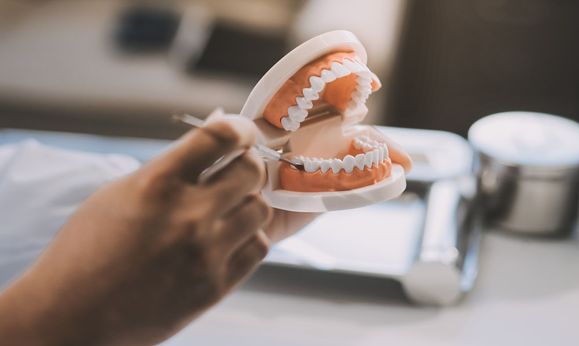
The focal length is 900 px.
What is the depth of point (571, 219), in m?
0.73
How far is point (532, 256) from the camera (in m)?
0.71
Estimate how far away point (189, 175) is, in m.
0.42
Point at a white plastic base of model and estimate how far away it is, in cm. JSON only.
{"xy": [339, 196], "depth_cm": 49.0}
